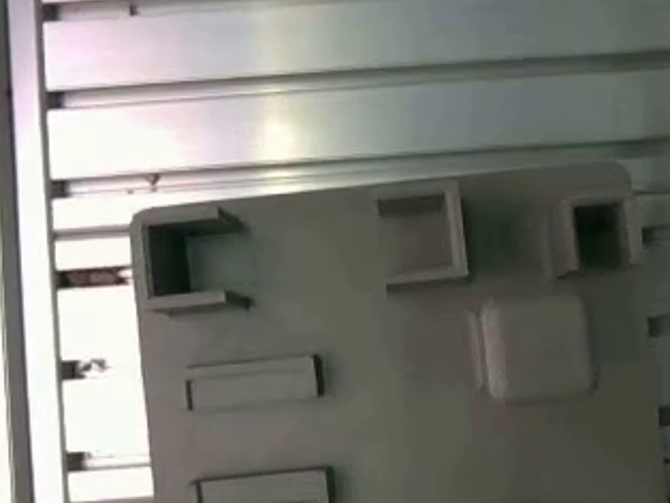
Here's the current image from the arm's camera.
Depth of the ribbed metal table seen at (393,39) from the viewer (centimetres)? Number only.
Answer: 38.1
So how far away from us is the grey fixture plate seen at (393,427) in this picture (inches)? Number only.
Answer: 14.0
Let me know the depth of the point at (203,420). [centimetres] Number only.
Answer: 36.1
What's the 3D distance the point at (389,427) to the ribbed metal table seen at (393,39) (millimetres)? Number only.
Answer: 171
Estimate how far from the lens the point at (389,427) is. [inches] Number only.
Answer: 14.0
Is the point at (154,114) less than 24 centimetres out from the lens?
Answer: no
